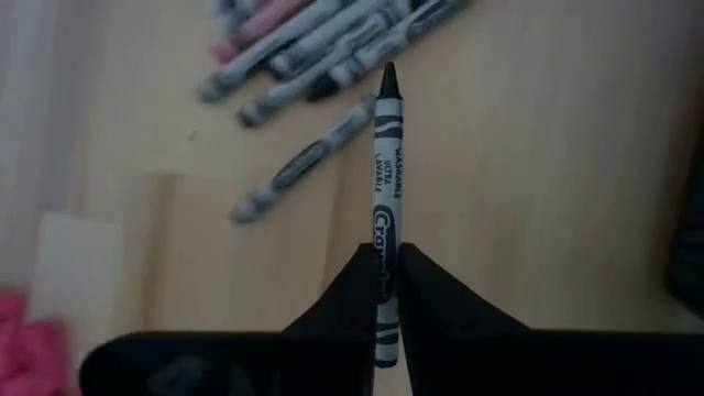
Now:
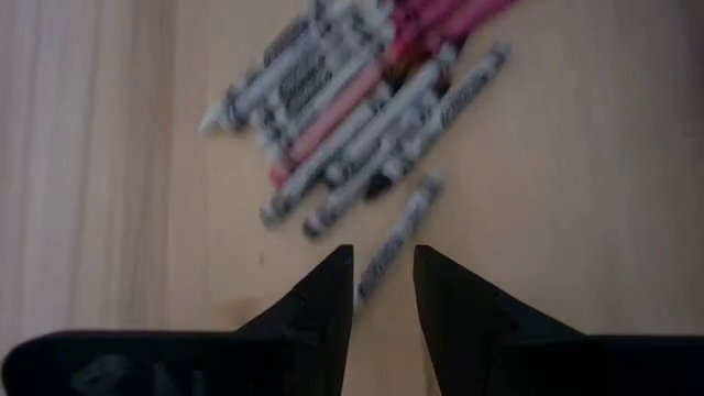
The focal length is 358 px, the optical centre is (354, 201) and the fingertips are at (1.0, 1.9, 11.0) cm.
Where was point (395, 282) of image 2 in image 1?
[318, 186]
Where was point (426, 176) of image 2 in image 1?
[375, 90]
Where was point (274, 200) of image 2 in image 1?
[214, 77]
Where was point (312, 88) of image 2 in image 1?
out of view
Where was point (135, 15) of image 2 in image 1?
out of view
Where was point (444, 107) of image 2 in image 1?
[414, 19]
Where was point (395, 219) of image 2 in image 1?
[330, 126]
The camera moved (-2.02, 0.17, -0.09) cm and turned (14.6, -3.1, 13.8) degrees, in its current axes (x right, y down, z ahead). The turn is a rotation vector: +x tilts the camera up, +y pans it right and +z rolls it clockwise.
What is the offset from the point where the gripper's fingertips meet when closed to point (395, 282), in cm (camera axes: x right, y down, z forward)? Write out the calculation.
In image 1: (318, 186)
Lens distortion: small
Corrected for the turn = (318, 186) rotated by (-14.6, 3.1, -13.8) degrees = (345, 284)
Disparity in x = 345 - 395 = -50 px
Pixels from centre = 345 - 354 = -9 px
Depth = (focal length * move right - pixels from centre * move ahead) / disparity = (358 * (-2.02) - (-9) * (-0.09)) / (-50) = (-723.16 - 0.81) / (-50) = -723.97 / (-50) = 14.5 cm
Right of the camera = (x - centre x) * depth / focal length = (395 - 354) * 14.5 / 358 = 1.7 cm
Down from the camera = (y - centre y) * depth / focal length = (282 - 201) * 14.5 / 358 = 3.3 cm
Offset = (right, down, depth) - fingertips = (1.7, 3.3, 14.5) - (1.0, 1.9, 11.0) = (0.7, 1.4, 3.5) cm
Is that point where the fingertips would close? no
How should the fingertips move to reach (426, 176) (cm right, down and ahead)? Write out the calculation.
In image 1: (375, 90)
Lens distortion: small
Corrected for the turn = (375, 90) rotated by (-14.6, 3.1, -13.8) degrees = (378, 180)
Disparity in x = 378 - 426 = -48 px
Pixels from centre = 378 - 354 = 24 px
Depth = (focal length * move right - pixels from centre * move ahead) / disparity = (358 * (-2.02) - 24 * (-0.09)) / (-48) = (-723.16 - (-2.16)) / (-48) = -721 / (-48) = 15.0 cm
Right of the camera = (x - centre x) * depth / focal length = (426 - 354) * 15.0 / 358 = 3.0 cm
Down from the camera = (y - centre y) * depth / focal length = (176 - 201) * 15.0 / 358 = -1.0 cm
Offset = (right, down, depth) - fingertips = (3.0, -1.0, 15.0) - (1.0, 1.9, 11.0) = (2.0, -2.9, 4.0) cm
Is that point where the fingertips would close? no
